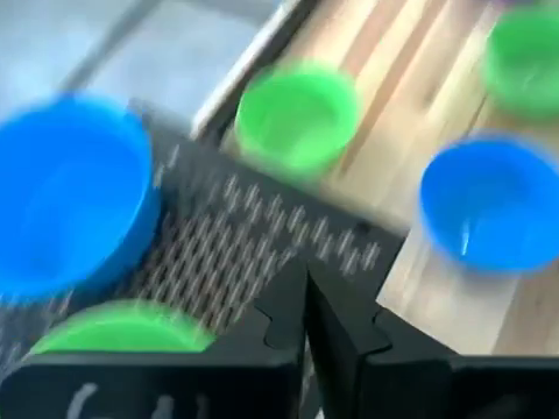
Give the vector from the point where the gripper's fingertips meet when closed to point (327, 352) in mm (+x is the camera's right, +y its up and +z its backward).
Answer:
(1, -10, 30)

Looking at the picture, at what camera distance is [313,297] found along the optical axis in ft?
0.29

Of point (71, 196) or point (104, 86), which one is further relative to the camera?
point (104, 86)

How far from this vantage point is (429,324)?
0.33 meters

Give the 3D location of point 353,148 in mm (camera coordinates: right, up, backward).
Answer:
(79, 65, -404)

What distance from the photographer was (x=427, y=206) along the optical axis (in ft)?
1.10

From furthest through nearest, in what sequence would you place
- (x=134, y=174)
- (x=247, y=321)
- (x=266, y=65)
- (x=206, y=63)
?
(x=206, y=63), (x=266, y=65), (x=134, y=174), (x=247, y=321)

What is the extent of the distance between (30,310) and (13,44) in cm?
224.0

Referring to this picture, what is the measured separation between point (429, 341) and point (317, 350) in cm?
3.1

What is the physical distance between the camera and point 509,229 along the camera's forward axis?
0.34 metres

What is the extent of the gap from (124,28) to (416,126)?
184.2 cm

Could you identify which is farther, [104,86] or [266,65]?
[104,86]

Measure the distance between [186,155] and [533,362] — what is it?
251 mm

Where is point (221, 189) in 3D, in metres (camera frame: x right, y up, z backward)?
(-0.038, 0.013, -0.250)

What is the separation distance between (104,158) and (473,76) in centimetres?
39.0

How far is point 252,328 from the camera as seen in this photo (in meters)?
0.06

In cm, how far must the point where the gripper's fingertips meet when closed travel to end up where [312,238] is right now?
11.8

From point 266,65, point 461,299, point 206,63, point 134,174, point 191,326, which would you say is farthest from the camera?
point 206,63

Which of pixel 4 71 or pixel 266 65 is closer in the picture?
pixel 266 65

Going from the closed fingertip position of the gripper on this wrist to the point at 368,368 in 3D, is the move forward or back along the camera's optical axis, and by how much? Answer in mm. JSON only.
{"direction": "back", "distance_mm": 52}

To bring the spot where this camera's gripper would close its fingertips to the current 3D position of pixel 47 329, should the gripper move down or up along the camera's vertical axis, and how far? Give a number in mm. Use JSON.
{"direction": "down", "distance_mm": 54}

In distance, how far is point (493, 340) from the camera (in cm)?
31.3

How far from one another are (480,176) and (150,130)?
0.973ft

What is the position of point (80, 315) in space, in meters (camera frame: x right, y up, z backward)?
(-0.122, -0.066, -0.229)

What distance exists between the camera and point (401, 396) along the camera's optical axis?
48 mm

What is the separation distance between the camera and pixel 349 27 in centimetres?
47.5

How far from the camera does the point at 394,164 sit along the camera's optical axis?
1.280ft
